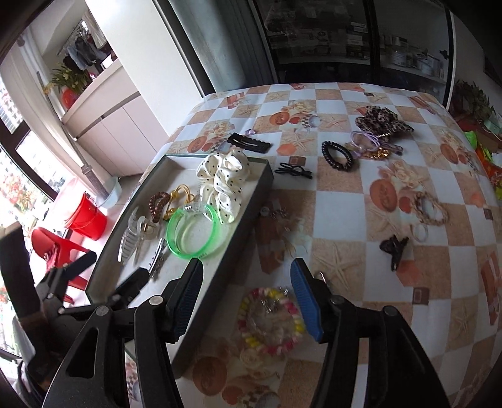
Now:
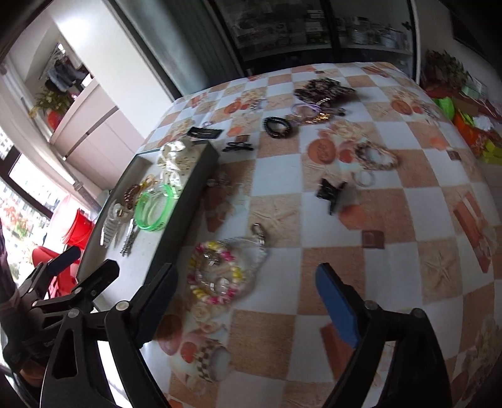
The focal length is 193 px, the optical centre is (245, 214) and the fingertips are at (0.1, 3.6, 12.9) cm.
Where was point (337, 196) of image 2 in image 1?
[401, 253]
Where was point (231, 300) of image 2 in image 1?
[288, 351]
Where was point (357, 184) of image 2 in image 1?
[414, 239]
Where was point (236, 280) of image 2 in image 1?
[298, 333]
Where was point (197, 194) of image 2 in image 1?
[250, 225]
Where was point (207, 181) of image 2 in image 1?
[261, 209]
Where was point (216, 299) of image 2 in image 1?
[272, 350]
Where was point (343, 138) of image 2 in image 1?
[402, 182]
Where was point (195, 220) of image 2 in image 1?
[245, 255]
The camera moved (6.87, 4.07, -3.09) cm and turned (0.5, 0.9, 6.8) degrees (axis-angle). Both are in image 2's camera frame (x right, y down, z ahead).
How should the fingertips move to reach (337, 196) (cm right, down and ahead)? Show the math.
In image 1: (401, 253)
Lens distortion: too large to triangulate
Depth by eye ≈ 18.4 cm
Right of the camera ≈ 9.5 cm
Down from the camera ≈ -1.8 cm
Offset = (right, down, depth) - fingertips = (9.5, -1.8, 18.4) - (0.1, 3.6, 12.9) = (9.4, -5.4, 5.5) cm
Between the fingers? no
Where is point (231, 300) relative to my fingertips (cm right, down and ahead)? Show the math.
In image 1: (288, 351)
Lens distortion: too large to triangulate
Depth by eye ≈ 18.1 cm
Right of the camera ≈ -1.5 cm
Down from the camera ≈ 8.8 cm
Offset = (right, down, depth) - fingertips = (-1.5, 8.8, 18.1) - (0.1, 3.6, 12.9) = (-1.6, 5.2, 5.2) cm
Between the fingers? no
